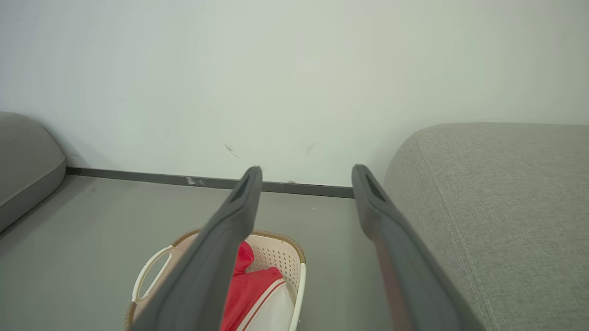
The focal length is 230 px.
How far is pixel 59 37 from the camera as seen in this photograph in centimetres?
58.8

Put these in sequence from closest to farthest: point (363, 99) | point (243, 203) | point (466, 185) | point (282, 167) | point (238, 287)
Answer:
point (243, 203), point (466, 185), point (238, 287), point (363, 99), point (282, 167)

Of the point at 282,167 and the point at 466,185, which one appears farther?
the point at 282,167

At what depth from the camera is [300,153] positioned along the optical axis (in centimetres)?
66.4

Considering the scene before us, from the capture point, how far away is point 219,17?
0.484 meters

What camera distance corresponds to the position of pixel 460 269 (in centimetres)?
22.2

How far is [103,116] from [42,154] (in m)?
0.336

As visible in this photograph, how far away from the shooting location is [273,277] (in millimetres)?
492

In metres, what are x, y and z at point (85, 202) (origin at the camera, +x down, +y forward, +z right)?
(0.144, 0.823, -0.779)

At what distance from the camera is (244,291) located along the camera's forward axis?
44.2cm

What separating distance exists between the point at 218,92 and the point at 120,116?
0.383 meters

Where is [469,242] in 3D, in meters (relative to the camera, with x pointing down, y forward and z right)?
(0.080, 0.232, 0.179)

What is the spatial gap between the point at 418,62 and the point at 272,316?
0.581 metres

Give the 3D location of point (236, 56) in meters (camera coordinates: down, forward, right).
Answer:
(-0.251, 0.529, -0.138)

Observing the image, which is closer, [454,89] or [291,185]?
[454,89]

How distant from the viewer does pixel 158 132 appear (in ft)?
2.387

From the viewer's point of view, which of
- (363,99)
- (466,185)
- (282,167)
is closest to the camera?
(466,185)

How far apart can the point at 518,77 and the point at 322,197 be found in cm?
55.0

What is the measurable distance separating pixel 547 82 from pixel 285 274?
0.666 m

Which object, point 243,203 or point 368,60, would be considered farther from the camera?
point 368,60

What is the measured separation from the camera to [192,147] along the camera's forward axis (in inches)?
29.09

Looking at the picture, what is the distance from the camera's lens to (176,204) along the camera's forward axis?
0.785 meters

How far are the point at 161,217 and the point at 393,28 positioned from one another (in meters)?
0.820
